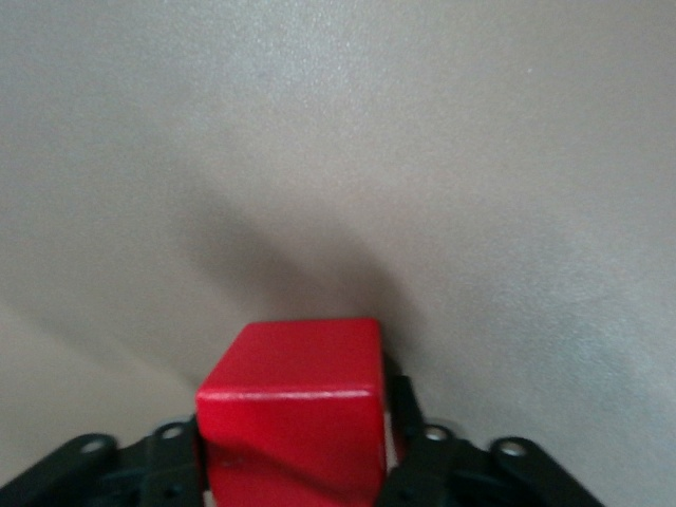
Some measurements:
Query: What's the depth of point 399,420 in this frame, in centimetres? Just the number.
Result: 13.0
Query: How far away does point 51,167 sit from the point where this was shot, in centimetres? Just the number.
Result: 14.6
Query: Need depth of the red block at 295,407 from the camera. Answer in centimetres. Just the number.
Result: 10.7
Query: Range to point 507,127, in centimetres? Just the number.
Result: 13.1
Query: does point 377,221 exceed 10 centimeters in distance from the camera
True or false?
Result: True.
Query: Can you tell how far point 312,125 is from the camera, in centimetres? Just the number.
Result: 13.5
Query: If I drew a straight line from the red block at 295,407 to point 507,127, how long would it be, in centimetres? Just the number.
Result: 10.7
